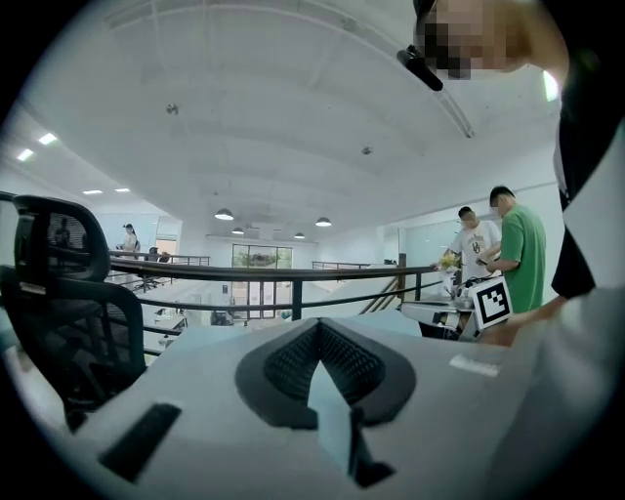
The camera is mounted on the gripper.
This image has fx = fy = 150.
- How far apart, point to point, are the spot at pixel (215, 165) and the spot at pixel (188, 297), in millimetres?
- ~4319 millimetres
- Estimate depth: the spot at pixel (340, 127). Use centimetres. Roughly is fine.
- ~241 centimetres
